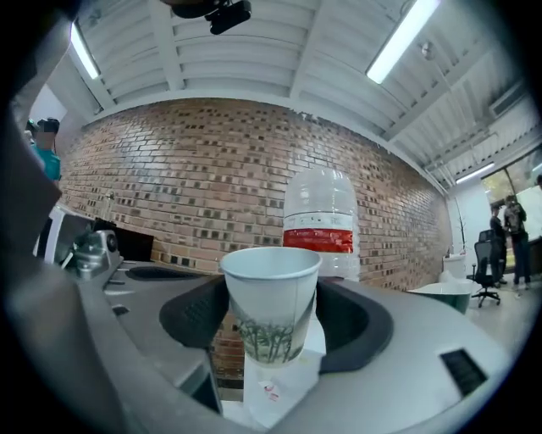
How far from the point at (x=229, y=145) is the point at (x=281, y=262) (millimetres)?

Approximately 976 millimetres.

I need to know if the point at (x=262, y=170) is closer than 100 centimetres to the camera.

yes

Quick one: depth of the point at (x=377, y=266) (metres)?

I'd say 0.847 metres.

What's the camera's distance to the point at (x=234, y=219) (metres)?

I'd say 0.725 metres.

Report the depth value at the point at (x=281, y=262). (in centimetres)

10.1 centimetres, roughly.

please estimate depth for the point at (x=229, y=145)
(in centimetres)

I'd say 84.8 centimetres.

